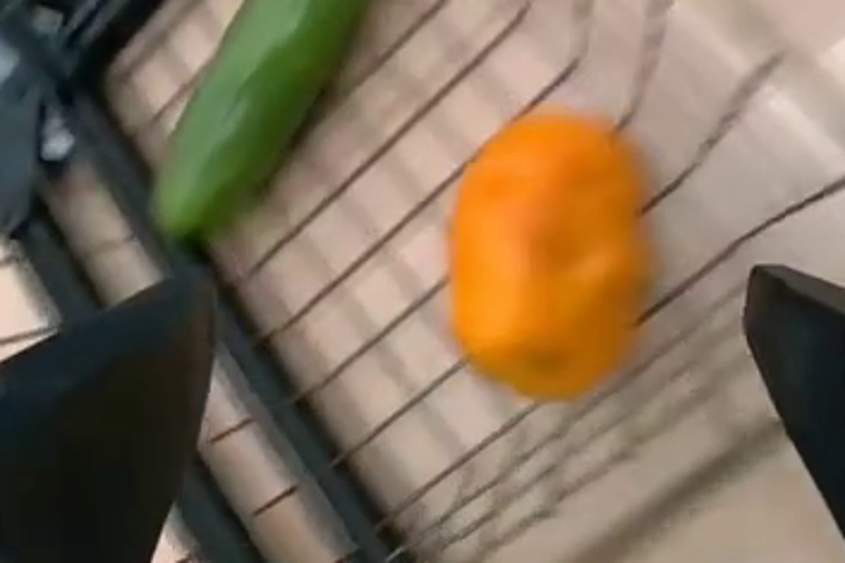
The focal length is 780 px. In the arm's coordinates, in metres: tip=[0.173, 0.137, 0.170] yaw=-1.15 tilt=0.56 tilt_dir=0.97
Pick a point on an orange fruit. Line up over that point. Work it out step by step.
Orange fruit: pixel (549, 231)
Where the gripper would land: (579, 293)
Gap right in the image ≈ -0.008 m
Gap up in the image ≈ 0.019 m
Image right, in the arm's axes = (cos(yaw), sin(yaw)) = (cos(-1.15), sin(-1.15)) = (0.408, -0.913)
Image up, in the arm's axes = (-sin(yaw), cos(yaw)) = (0.913, 0.408)
Move = gap right * image right + gap up * image up = -0.008 * (0.408, -0.913) + 0.019 * (0.913, 0.408) = (0.014, 0.015) m
Target = tip + move = (0.173, 0.137) + (0.014, 0.015) = (0.187, 0.152) m
Distance to move = sqrt(0.014^2 + 0.015^2) = 0.021 m
Lined up already (within 0.02 m)? 0.021 >= 0.02, so no
